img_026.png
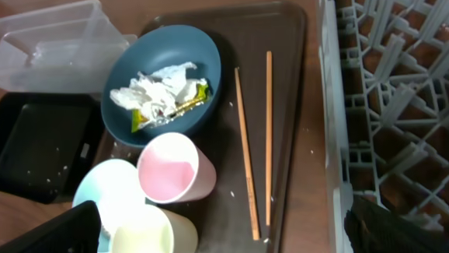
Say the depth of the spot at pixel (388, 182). 10.7 inches.
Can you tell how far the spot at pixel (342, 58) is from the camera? 13.1 inches.
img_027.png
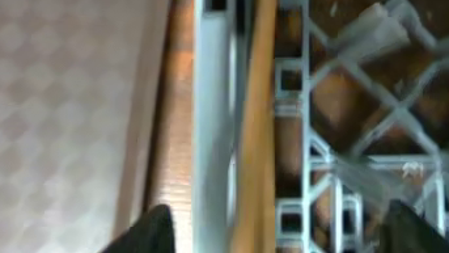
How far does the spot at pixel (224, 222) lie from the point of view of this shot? 4.9 inches.
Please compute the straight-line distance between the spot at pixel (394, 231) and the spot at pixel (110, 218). 6.5 inches.
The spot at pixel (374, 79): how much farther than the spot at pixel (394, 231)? 4.9 inches.
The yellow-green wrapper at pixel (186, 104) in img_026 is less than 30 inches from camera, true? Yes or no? Yes.
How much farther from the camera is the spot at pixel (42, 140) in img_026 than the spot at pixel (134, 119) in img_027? 10.1 inches.
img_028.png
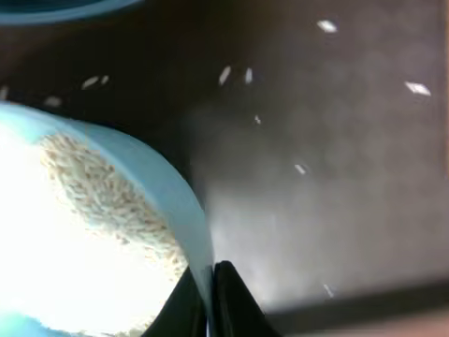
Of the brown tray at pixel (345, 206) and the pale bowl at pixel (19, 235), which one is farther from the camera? The brown tray.
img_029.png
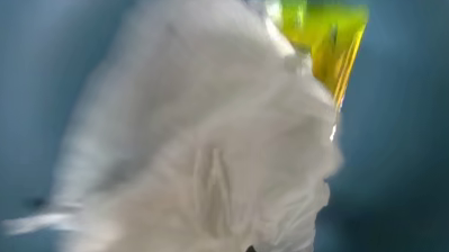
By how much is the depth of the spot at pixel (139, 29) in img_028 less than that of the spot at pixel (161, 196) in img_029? 0.9 inches.
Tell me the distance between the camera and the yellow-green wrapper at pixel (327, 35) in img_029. 5.4 inches.
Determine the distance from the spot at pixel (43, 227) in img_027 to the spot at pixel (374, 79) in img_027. 7.1 inches.
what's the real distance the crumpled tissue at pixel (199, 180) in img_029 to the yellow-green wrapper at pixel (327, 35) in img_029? 2.9 inches.
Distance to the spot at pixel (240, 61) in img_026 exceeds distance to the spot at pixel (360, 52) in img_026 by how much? 2.8 inches.
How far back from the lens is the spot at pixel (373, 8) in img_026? 13.1 inches.
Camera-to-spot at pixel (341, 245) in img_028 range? 6.1 inches.
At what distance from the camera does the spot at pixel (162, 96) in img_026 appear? 14.7 inches.
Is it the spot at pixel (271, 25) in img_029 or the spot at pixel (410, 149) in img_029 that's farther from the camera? The spot at pixel (271, 25) in img_029.
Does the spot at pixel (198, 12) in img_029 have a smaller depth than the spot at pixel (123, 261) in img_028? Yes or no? No.
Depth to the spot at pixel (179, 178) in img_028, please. 5.3 inches.
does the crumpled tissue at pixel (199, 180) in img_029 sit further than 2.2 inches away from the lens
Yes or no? Yes.
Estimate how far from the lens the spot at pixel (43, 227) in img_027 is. 8.9 inches.
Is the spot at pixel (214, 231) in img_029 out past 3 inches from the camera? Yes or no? Yes.
